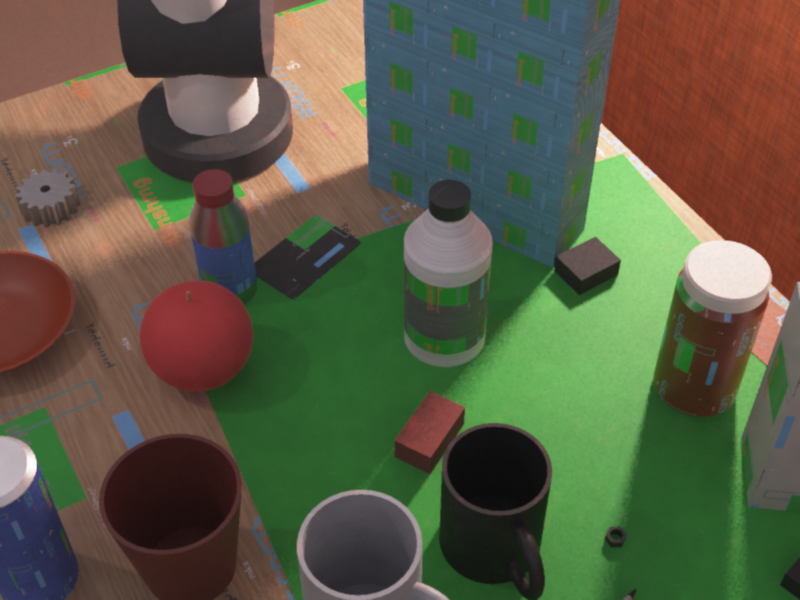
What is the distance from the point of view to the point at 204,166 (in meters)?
1.051

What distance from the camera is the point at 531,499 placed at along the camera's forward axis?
820 millimetres

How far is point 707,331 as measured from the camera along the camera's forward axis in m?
0.821

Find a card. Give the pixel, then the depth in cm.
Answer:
(304,256), 100.9 cm

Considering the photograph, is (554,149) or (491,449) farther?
(554,149)

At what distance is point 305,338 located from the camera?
950 mm

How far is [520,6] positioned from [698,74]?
0.551 m

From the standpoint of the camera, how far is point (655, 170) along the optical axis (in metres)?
1.478

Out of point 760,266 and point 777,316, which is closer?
point 760,266

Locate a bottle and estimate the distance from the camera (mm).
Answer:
[446, 278], 855 mm

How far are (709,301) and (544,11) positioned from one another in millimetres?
231

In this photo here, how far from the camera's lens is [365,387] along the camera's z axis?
0.917m

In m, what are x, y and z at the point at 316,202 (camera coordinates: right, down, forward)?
(-0.074, -0.086, 1.056)

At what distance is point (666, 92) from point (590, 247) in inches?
18.80

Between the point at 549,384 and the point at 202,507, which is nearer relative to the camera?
the point at 202,507

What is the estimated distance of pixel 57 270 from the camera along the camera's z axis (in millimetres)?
967

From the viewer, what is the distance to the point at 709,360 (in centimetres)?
84.1

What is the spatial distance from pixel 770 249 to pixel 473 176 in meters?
0.501

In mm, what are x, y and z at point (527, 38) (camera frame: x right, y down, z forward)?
(91, -188, 856)
